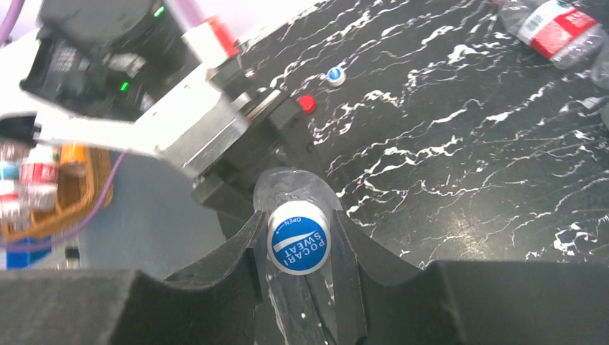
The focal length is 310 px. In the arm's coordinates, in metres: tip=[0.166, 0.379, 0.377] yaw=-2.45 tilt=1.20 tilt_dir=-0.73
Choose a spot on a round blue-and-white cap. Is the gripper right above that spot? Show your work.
Round blue-and-white cap: at (299, 226)
Where the gripper would land: (301, 215)
Gap right in the picture: about 0.006 m
Gap up in the picture: about -0.007 m
Picture right, in the arm's axes = (cos(yaw), sin(yaw)) = (cos(-2.45), sin(-2.45)) = (-0.770, -0.638)
Picture up, in the arm's axes = (-sin(yaw), cos(yaw)) = (0.638, -0.770)
Move = gap right * picture right + gap up * picture up = 0.006 * (-0.770, -0.638) + (-0.007) * (0.638, -0.770) = (-0.009, 0.002) m
Target = tip + move = (0.166, 0.379) + (-0.009, 0.002) = (0.157, 0.381) m
Distance to move = sqrt((-0.009)^2 + 0.002^2) = 0.009 m
Lined up (within 0.02 m)? 0.009 < 0.02, so yes
